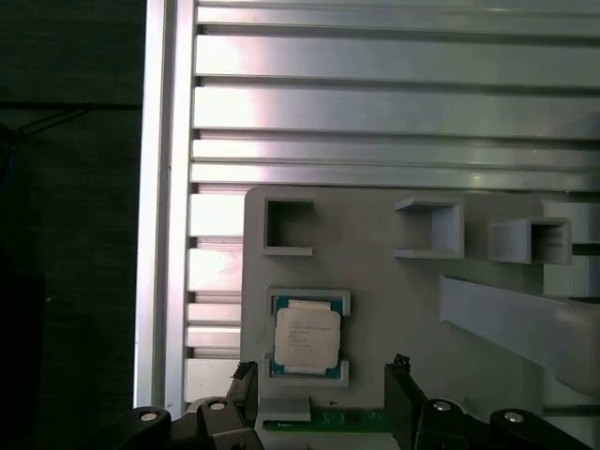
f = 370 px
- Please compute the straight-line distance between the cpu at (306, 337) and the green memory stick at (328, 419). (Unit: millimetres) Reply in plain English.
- The estimated distance from the green memory stick at (328, 419) to the cpu at (306, 337) is 56 millimetres.
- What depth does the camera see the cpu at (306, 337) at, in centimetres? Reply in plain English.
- From where the picture was taken, the cpu at (306, 337) is about 24.7 centimetres away.
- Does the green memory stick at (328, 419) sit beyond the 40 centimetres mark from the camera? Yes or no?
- no
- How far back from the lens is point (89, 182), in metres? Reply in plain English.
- From the lens, point (89, 182) is about 1.109 metres away.
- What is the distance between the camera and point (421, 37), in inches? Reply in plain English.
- Measured from the camera, point (421, 37) is 10.9 inches away.
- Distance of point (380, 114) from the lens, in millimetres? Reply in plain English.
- The camera is separated from point (380, 114) by 275 millimetres.
